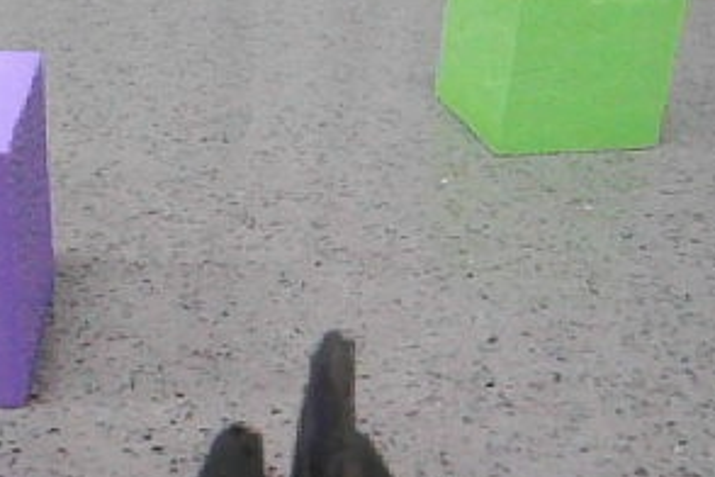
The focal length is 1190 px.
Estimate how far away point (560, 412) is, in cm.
26.7
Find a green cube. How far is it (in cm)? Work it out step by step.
Pixel: (560, 18)
Opposite edges: (445, 29), (675, 57)
Size in pixels = sqrt((675 - 445)**2 + (57 - 29)**2) = 232 px
Physical size ~ 8.0 cm
Depth = focal length * physical size / size in pixels = 1190 * 8.0 / 232 = 41.0 cm
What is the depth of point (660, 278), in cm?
32.7
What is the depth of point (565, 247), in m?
0.34
